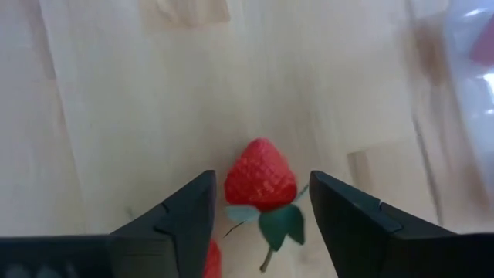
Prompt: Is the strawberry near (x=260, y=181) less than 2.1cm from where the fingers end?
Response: yes

